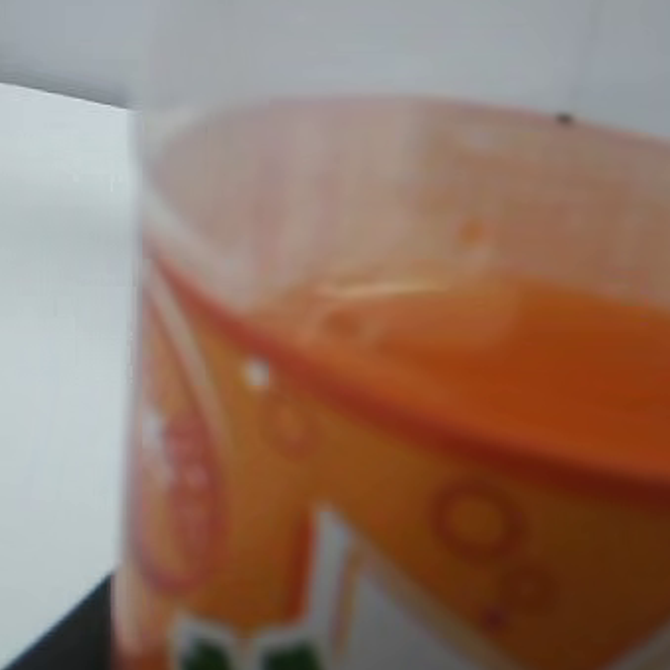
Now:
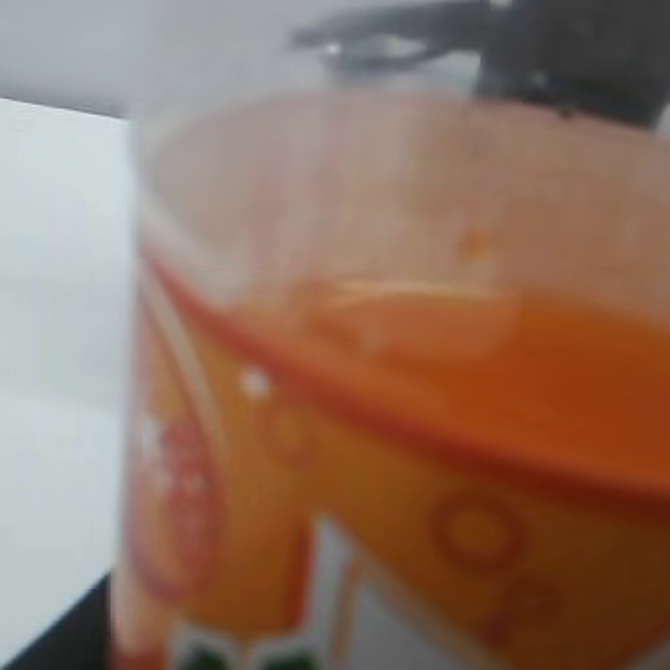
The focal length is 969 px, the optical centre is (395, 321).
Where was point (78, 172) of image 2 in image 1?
[114, 168]
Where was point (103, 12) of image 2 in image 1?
[145, 11]
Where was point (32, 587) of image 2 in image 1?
[57, 580]
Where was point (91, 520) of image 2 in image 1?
[117, 516]
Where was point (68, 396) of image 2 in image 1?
[97, 390]
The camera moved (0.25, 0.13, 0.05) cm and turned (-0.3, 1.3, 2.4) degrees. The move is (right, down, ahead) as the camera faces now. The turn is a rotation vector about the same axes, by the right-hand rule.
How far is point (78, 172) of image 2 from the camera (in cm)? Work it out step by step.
In image 1: (114, 168)
Lens distortion: small
Without the rotation = (114, 168) rotated by (0.3, -1.3, -2.4) degrees = (83, 174)
Parallax in x = 83 - 78 = 5 px, too small to triangulate
Depth ≈ 54.8 cm
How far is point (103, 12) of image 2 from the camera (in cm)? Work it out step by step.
In image 1: (145, 11)
Lens distortion: small
Without the rotation = (145, 11) rotated by (0.3, -1.3, -2.4) degrees = (108, 15)
Parallax in x = 108 - 103 = 5 px, too small to triangulate
Depth ≈ 64.2 cm
